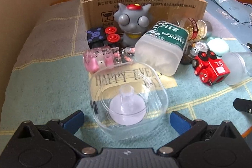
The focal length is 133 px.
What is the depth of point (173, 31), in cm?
18.4
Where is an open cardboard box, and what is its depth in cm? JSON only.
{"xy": [167, 9], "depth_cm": 20.9}
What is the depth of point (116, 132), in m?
0.139
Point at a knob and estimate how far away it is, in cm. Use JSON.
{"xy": [127, 103], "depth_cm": 16.0}
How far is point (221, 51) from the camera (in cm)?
20.6
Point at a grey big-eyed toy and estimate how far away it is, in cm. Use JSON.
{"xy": [134, 25], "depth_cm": 17.7}
